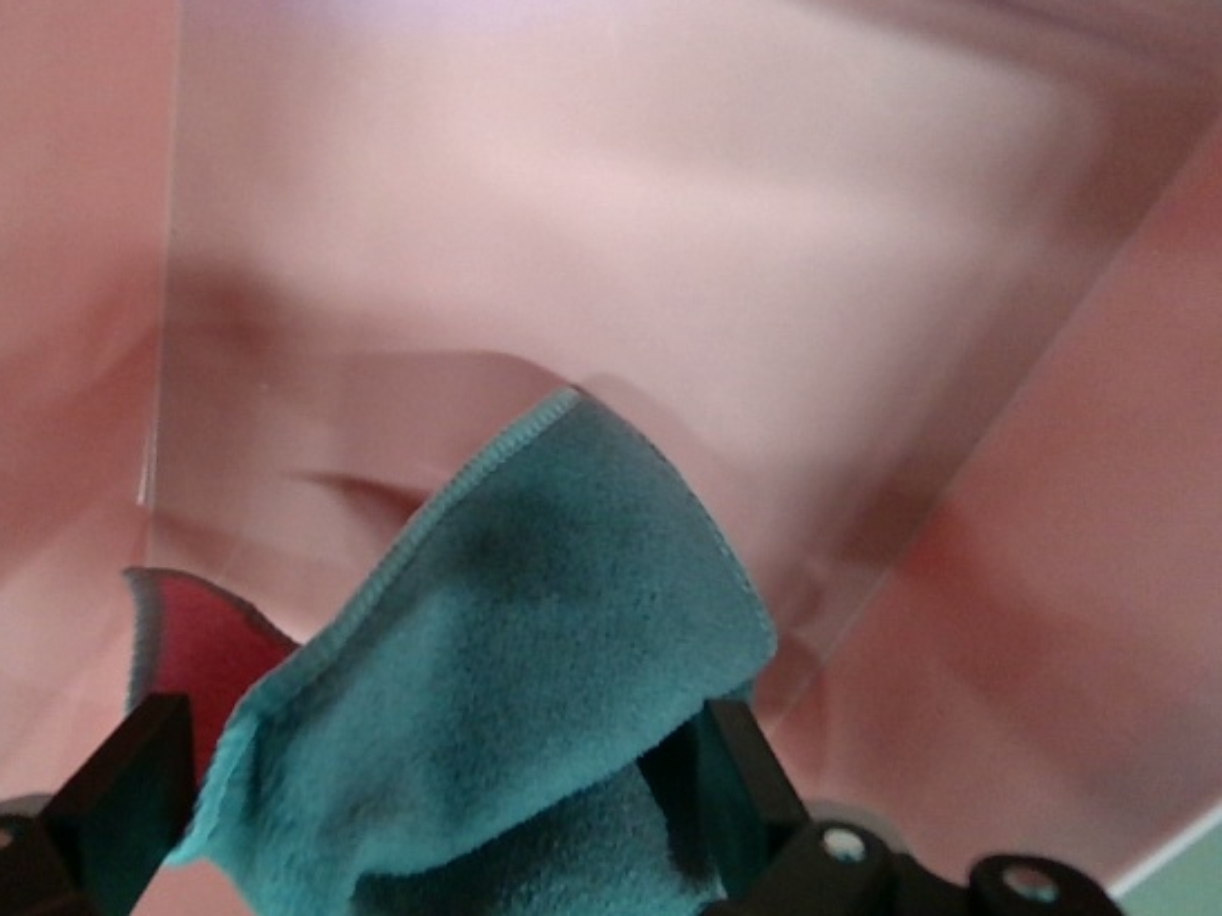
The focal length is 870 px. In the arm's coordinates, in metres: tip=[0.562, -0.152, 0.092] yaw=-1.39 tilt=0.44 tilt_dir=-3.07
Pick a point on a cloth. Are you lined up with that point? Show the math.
Cloth: at (508, 691)
Going straight down, the gripper lands at: (455, 718)
Gap right in the image ≈ 0.010 m
Gap up in the image ≈ 0.011 m
Image right, in the arm's axes = (cos(yaw), sin(yaw)) = (cos(-1.39), sin(-1.39)) = (0.180, -0.984)
Image up, in the arm's axes = (-sin(yaw), cos(yaw)) = (0.984, 0.180)
Move = gap right × image right + gap up × image up = 0.010 × (0.180, -0.984) + 0.011 × (0.984, 0.180) = (0.013, -0.008) m
Goal = tip + move = (0.562, -0.152) + (0.013, -0.008) = (0.575, -0.160) m
Length of the move = √(0.013² + (-0.008)²) = 0.015 m
Lined up (within 0.02 m)? 0.015 < 0.02, so yes
